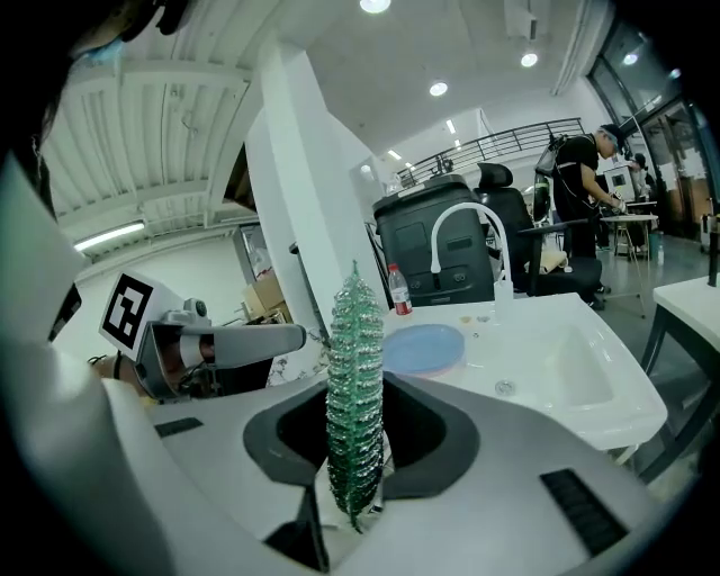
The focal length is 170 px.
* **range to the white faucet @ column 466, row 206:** 39.5 centimeters
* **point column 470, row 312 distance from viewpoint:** 52.9 centimeters
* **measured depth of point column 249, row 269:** 200.0 centimeters
